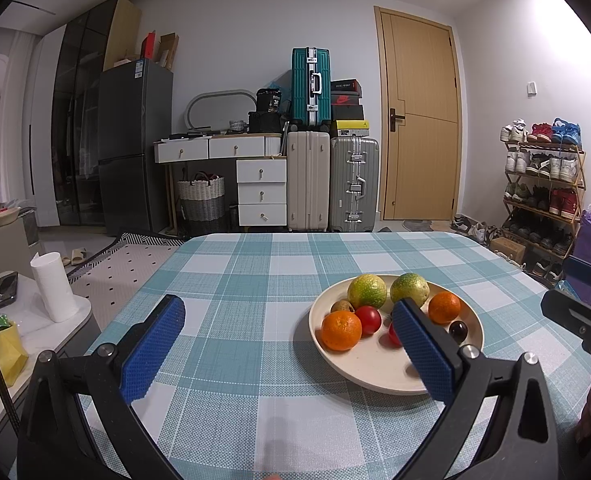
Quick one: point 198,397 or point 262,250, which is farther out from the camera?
point 262,250
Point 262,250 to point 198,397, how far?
0.33m
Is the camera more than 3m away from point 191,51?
no
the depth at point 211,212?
1.71m
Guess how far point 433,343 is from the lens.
0.07m
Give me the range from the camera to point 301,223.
1.76m
